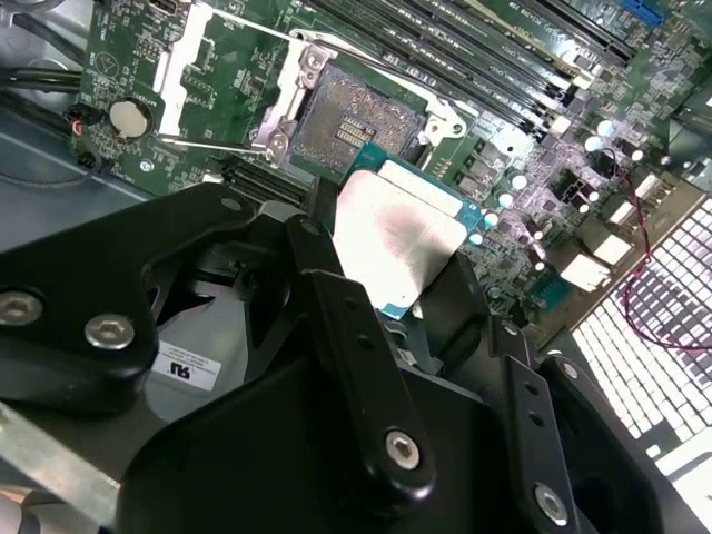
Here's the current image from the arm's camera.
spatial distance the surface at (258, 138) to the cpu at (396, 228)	12.9 cm
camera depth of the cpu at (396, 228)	14.3 cm
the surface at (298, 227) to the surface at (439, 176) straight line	16.3 cm
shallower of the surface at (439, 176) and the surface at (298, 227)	the surface at (298, 227)
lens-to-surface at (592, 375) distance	23.3 cm
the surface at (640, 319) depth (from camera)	21.9 cm
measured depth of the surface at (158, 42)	22.3 cm
